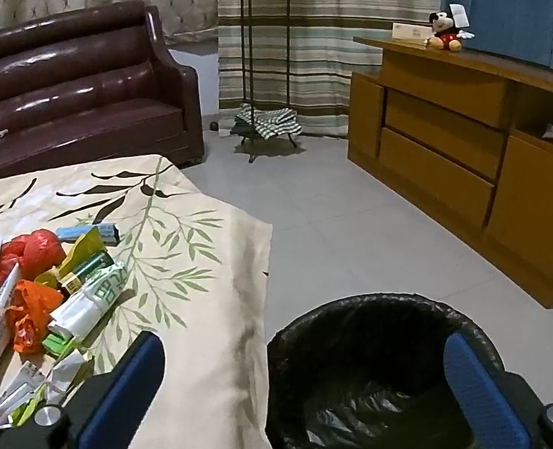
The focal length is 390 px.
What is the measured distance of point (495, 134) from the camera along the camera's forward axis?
3.586ft

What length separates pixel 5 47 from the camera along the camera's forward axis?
5.473 feet

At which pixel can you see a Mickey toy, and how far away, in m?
[445,30], 1.351 m

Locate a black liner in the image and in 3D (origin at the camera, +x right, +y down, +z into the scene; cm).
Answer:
[368, 392], at (11.9, 22.2, 46.6)

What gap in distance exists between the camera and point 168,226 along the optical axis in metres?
0.384

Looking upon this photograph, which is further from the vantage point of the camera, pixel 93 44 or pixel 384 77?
pixel 93 44

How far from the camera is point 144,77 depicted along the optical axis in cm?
211.3

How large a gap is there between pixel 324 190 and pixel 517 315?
40.92 inches

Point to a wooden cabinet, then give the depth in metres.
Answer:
[493, 160], 1.130 metres

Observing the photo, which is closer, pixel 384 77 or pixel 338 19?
pixel 384 77

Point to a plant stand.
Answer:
(247, 42)

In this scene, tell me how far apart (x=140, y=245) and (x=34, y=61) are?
7.086 feet

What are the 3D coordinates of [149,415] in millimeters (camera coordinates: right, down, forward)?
(-77, 112, 199)

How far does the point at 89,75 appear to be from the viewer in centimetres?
202.3

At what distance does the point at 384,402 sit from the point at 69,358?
0.394 metres

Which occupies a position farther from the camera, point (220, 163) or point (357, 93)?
point (220, 163)

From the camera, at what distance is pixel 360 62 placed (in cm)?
210.1

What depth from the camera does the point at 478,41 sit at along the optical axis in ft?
5.083

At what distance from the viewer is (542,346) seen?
89.6cm

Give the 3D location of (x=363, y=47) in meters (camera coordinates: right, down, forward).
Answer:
(0.492, -1.043, 2.050)

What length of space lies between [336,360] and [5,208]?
50.7 centimetres
